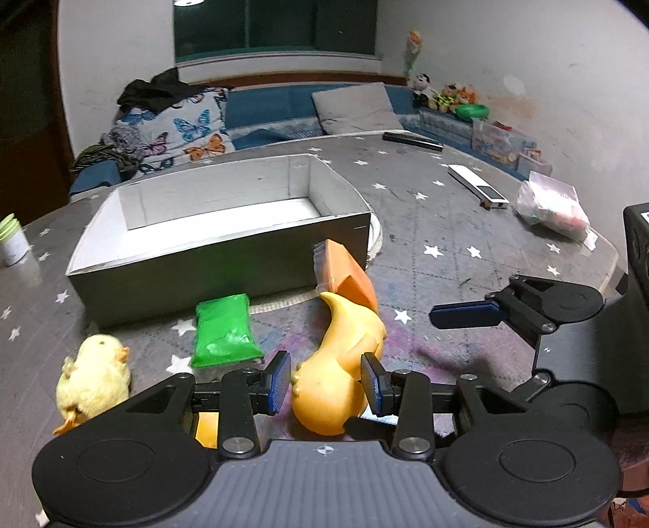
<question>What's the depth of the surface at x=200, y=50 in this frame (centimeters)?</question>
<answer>178.5 centimeters from the camera.</answer>
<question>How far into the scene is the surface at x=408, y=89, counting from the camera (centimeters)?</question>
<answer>214.7 centimeters, roughly.</answer>
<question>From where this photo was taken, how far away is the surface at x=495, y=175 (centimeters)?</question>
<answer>That's 57.8 centimeters.</answer>
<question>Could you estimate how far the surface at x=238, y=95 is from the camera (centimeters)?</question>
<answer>Around 158.1 centimeters.</answer>
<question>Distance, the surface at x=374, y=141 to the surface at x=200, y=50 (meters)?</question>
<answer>Around 2.264 meters, point to point.</answer>
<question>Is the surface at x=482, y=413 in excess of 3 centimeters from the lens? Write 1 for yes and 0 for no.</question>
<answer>1</answer>
